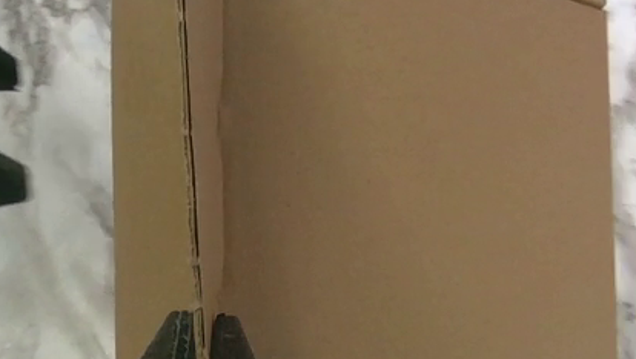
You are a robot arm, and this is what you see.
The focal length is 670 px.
Operator: Could you tell me how far apart the spot at pixel (410,329) and the paper box located at (406,175) really are? No need to be exact.
Robot: 4 cm
Operator: does the spot at pixel (100,192) sit closer to the lens than the spot at pixel (523,169) does
(yes/no)
Robot: no
Operator: The paper box located at (406,175) is how far from the camera? No need to be exact.
Robot: 19 cm
Operator: Which one is less deep in the scene, the spot at pixel (237,227) or the spot at pixel (8,75)?
Robot: the spot at pixel (237,227)
Operator: please estimate depth for the spot at pixel (467,0)
No need to be exact.
Robot: 22 cm
Operator: Tell me the distance from the camera to the spot at pixel (410,329). No need to be exact.
Robot: 19 cm
